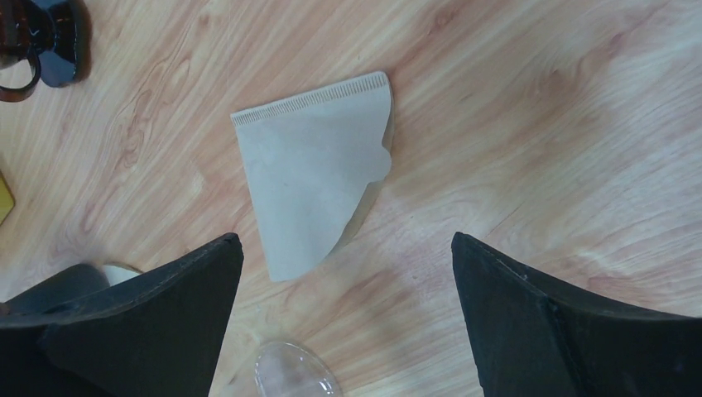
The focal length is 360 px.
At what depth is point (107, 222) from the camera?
0.355m

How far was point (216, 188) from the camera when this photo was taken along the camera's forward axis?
267 mm

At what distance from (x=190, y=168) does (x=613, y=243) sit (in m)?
0.272

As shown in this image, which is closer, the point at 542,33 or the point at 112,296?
the point at 112,296

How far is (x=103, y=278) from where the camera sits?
1.245 feet

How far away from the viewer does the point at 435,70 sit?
17.4 cm

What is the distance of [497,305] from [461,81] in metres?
0.111

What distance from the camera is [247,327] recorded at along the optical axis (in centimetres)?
28.8

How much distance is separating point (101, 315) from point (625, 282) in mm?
192

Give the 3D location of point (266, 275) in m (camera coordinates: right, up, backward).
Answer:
(-0.060, -0.058, -0.263)

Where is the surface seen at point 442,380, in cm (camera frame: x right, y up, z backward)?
(5.7, -11.0, -21.2)

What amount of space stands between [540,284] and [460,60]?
0.387 feet

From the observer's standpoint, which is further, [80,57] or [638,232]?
[80,57]

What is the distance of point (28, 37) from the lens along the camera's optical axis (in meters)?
0.275

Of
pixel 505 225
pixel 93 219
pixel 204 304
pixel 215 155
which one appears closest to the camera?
pixel 204 304

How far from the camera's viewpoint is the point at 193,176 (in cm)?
27.7

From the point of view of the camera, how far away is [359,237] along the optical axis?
0.712 ft

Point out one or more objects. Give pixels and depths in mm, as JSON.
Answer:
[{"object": "dark brown dripper", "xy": [36, 41], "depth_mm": 280}]
